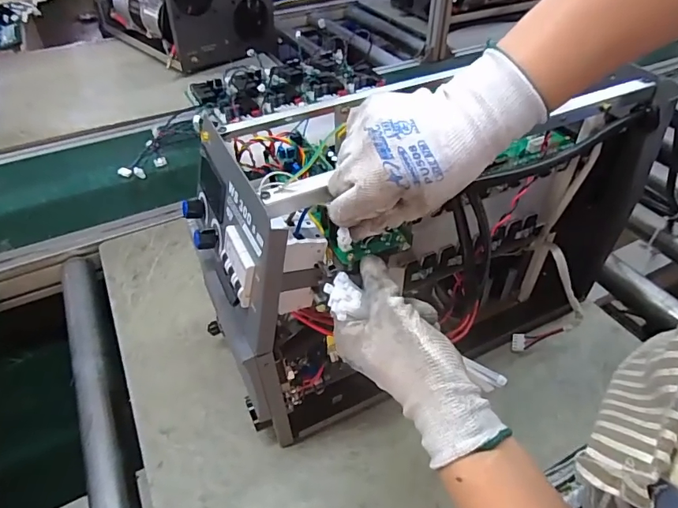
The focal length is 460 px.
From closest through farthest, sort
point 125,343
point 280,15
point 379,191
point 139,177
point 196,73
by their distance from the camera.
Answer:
point 379,191, point 125,343, point 139,177, point 196,73, point 280,15

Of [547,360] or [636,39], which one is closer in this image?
[636,39]

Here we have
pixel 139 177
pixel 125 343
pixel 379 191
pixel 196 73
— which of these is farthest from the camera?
pixel 196 73

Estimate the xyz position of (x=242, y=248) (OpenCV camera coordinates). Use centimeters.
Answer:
(-7.5, -0.4, 35.6)

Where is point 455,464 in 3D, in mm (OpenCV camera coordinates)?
(68, 123, 270)

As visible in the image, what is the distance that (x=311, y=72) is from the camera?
1.054 m

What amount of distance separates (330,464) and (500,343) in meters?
0.263

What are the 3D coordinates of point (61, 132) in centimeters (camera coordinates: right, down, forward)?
(-60.8, -26.7, 99.9)

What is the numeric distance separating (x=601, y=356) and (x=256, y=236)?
0.486 meters

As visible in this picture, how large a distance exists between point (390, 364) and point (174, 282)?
474 millimetres

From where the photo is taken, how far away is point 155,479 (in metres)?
0.476

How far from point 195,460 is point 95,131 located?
2.675 ft

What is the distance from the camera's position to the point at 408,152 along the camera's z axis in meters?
0.285

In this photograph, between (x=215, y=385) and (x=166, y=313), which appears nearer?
(x=215, y=385)

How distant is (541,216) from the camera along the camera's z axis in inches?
21.46

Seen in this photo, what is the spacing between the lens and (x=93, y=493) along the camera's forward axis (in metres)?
0.485

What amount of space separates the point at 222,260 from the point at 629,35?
0.328 metres

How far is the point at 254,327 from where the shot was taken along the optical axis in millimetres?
365

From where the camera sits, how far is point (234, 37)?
130.3cm

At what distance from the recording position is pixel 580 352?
0.589 m

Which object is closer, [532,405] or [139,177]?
[532,405]

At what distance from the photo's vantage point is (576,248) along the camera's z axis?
60.3cm

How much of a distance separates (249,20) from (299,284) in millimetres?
1183
